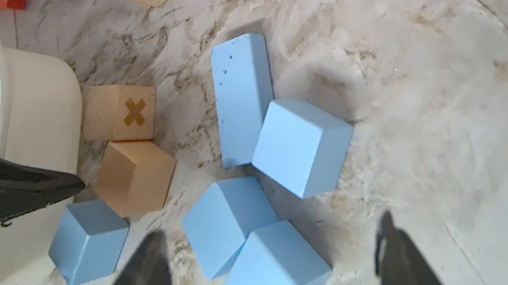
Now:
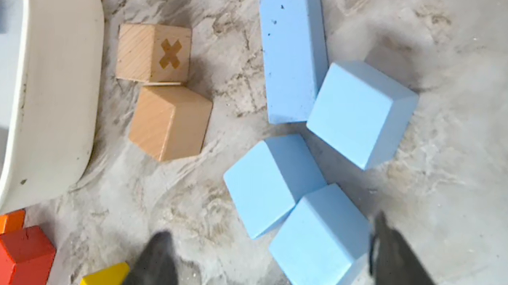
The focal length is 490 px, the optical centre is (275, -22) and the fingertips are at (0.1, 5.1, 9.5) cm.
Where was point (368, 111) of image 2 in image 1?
[301, 140]
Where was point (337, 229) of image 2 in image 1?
[284, 259]
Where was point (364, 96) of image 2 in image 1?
[297, 128]
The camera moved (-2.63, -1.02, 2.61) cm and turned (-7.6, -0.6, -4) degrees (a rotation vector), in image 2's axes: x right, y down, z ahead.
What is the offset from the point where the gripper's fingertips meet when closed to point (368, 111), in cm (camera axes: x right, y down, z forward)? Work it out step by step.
In image 1: (301, 140)
Lens distortion: small
With the camera's turn undone = (301, 140) rotated by (7.6, 0.6, 4) degrees = (296, 72)
Shift in x = 296 − 368 = -72 px
Pixels from centre = 296 − 275 = 21 px
Depth = (focal length × move right − pixels from centre × move ahead) / shift = (490 × (-2.63) − 21 × 2.61) / (-72) = (-1288.7 − 54.81) / (-72) = -1343.51 / (-72) = 18.7 cm
Right of the camera ≈ 3.5 cm
Down from the camera ≈ 4.7 cm
Offset = (right, down, depth) − fingertips = (3.5, 4.7, 18.7) − (0.1, 5.1, 9.5) = (3.4, -0.4, 9.2) cm
Is that point where the fingertips would close? no
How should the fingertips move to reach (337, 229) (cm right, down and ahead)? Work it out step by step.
In image 1: (284, 259)
Lens distortion: small
With the camera's turn undone = (284, 259) rotated by (7.6, 0.6, 4) degrees = (272, 178)
Shift in x = 272 − 337 = -65 px
Pixels from centre = 272 − 275 = -3 px
Depth = (focal length × move right − pixels from centre × move ahead) / shift = (490 × (-2.63) − (-3) × 2.61) / (-65) = (-1288.7 − (-7.83)) / (-65) = -1280.87 / (-65) = 19.7 cm
Right of the camera ≈ 2.5 cm
Down from the camera ≈ 9.4 cm
Offset = (right, down, depth) − fingertips = (2.5, 9.4, 19.7) − (0.1, 5.1, 9.5) = (2.4, 4.3, 10.2) cm
Is that point where the fingertips would close? no
